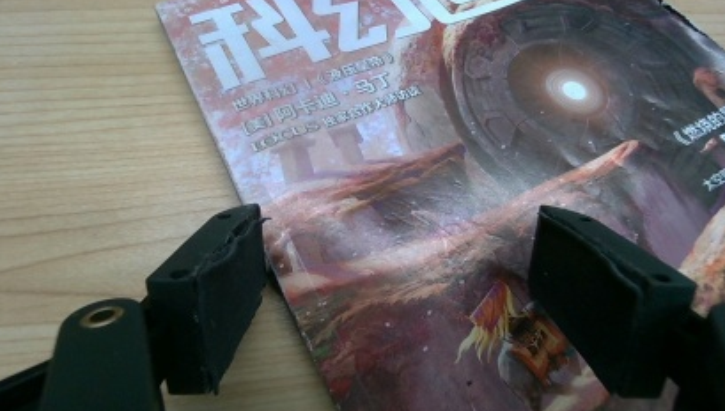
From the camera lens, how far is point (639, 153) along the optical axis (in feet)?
0.385

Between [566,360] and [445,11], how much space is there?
0.131 m

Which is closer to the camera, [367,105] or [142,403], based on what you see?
[142,403]

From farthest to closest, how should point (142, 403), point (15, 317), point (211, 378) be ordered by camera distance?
1. point (15, 317)
2. point (211, 378)
3. point (142, 403)

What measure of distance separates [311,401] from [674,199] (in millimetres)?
114

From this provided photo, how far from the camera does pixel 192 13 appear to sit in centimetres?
14.5

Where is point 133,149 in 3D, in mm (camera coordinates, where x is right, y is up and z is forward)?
(-77, 19, 129)

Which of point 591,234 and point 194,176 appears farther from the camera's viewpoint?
point 194,176

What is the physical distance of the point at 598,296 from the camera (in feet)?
0.230

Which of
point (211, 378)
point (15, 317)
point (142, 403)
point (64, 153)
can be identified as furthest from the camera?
point (64, 153)

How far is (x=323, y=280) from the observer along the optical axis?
0.093m

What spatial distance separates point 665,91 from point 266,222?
0.471 ft

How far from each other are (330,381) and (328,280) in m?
0.023

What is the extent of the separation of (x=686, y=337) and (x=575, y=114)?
84 millimetres

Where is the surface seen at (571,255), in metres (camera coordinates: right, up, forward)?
(0.042, -0.010, 0.077)

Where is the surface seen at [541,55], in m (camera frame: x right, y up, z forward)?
(0.065, 0.054, 0.139)

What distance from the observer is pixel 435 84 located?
0.128 metres

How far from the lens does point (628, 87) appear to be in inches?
5.29

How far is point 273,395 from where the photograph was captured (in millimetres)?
103

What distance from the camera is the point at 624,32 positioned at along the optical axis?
151 mm

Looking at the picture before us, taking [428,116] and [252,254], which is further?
[428,116]

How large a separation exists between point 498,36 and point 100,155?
14.7cm

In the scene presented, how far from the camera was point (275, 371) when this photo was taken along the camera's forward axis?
97mm
